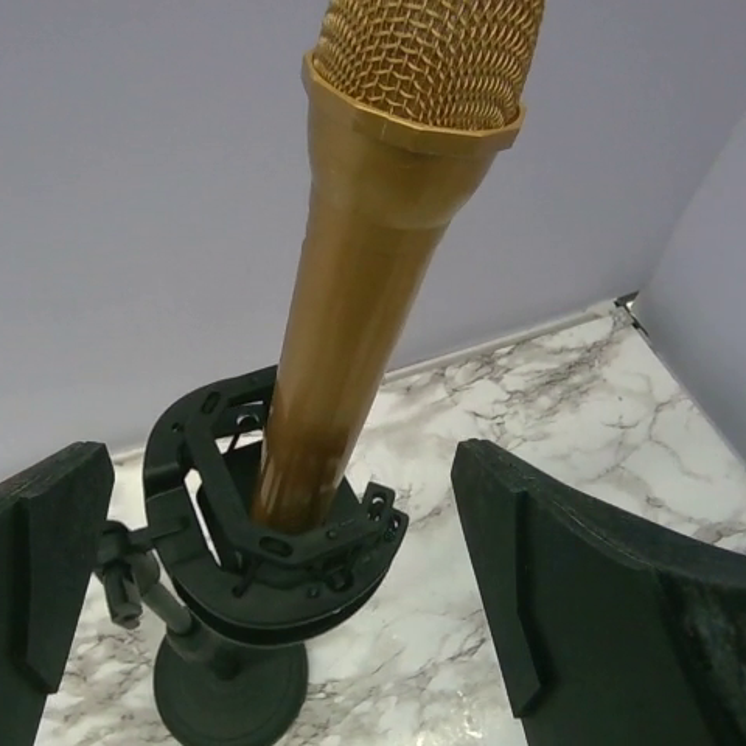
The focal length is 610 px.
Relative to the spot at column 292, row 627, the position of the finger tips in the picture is higher.
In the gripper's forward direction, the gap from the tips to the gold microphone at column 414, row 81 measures 1.1 inches.
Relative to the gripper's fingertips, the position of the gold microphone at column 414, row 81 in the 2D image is higher.
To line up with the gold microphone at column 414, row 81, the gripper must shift right.
